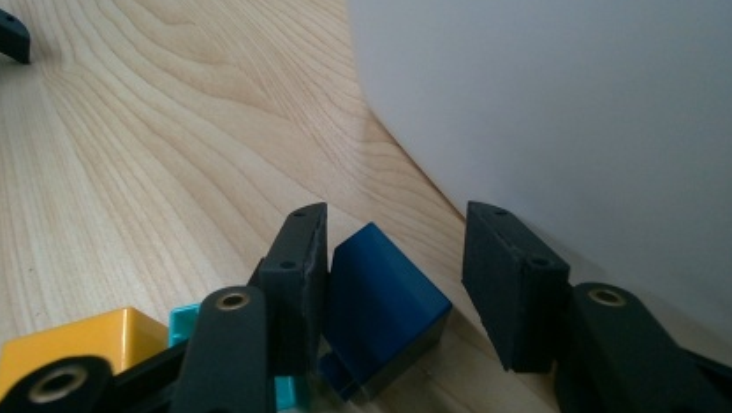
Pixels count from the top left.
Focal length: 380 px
does the camera sit more than 5 centimeters from the dark blue plastic block located at (380, 306)
(Y/N) Answer: Y
Work out how far point (305, 260) is from the camera's viewpoint. In centimetres, please. Answer: about 7.3 centimeters
What's the depth of point (484, 50) in this frame? In centimetres, please. Answer: about 7.7 centimeters
